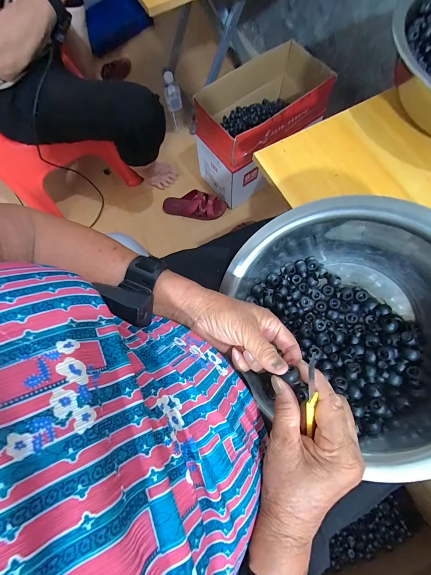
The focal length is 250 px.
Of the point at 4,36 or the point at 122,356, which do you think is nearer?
the point at 122,356

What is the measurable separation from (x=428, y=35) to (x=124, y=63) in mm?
1300

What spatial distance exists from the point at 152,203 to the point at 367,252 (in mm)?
852

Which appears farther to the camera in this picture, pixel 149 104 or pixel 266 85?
pixel 266 85

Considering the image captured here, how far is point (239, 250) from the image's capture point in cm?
33.1

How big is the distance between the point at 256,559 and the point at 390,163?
525 millimetres

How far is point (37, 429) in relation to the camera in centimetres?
12.0

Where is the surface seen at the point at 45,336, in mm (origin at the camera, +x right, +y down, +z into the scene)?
(-95, 28, 142)

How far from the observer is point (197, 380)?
0.221m

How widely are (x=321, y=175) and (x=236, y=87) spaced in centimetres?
57.9

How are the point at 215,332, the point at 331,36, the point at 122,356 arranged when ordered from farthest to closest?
the point at 331,36 → the point at 215,332 → the point at 122,356

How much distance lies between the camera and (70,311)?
16.0 cm

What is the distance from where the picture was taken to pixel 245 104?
0.873 meters

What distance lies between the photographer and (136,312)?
234 mm

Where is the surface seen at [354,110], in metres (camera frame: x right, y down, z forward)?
(0.248, -0.315, 0.449)

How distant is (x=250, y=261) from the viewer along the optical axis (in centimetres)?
33.0

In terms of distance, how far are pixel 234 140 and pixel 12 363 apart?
69.9 centimetres

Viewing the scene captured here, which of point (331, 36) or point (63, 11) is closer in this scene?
point (63, 11)

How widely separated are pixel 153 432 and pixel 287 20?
143.7 centimetres

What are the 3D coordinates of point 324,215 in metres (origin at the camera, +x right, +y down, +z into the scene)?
(0.124, -0.081, 0.286)

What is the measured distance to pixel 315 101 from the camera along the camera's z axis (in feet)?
2.441

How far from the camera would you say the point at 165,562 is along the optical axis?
133 mm

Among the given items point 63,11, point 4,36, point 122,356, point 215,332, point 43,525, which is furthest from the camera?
point 63,11
